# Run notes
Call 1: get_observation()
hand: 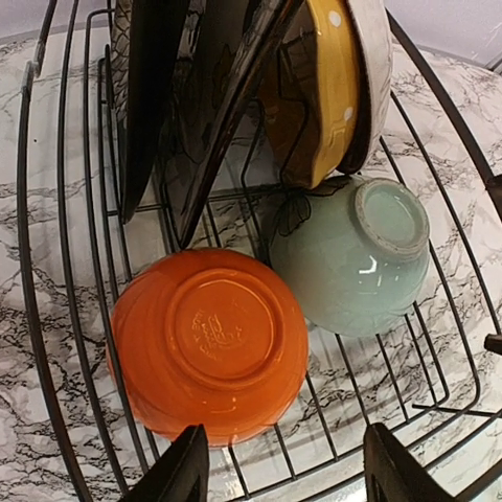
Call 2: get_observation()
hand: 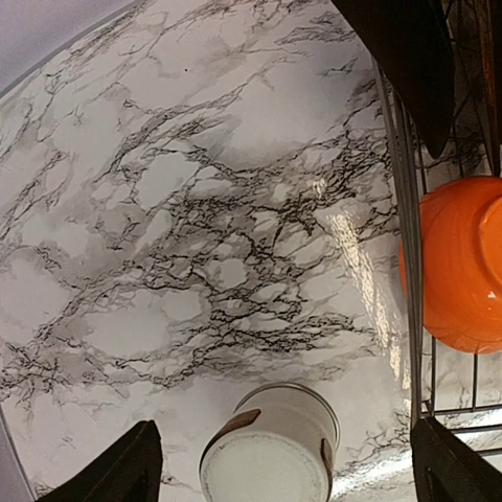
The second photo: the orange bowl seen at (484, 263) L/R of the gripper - right
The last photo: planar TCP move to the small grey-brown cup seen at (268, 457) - left by 0.3 inches, then down by 2.4 inches
